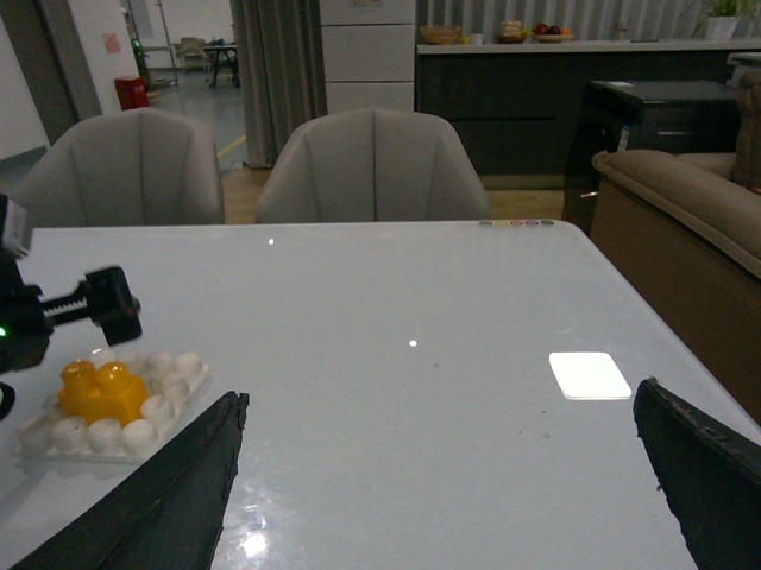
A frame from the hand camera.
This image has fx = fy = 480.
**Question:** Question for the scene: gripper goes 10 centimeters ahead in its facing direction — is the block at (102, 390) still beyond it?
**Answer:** Yes

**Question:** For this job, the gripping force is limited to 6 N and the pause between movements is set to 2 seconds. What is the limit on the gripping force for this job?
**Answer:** 6 N

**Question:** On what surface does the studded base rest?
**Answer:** It rests on a glossy white tabletop.

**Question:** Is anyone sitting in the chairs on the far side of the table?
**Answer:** No, the visible chairs are unoccupied.

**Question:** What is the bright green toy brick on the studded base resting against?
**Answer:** The toy brick on the studded base is not green; it is yellow-orange.

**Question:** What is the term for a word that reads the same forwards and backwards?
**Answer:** A palindrome

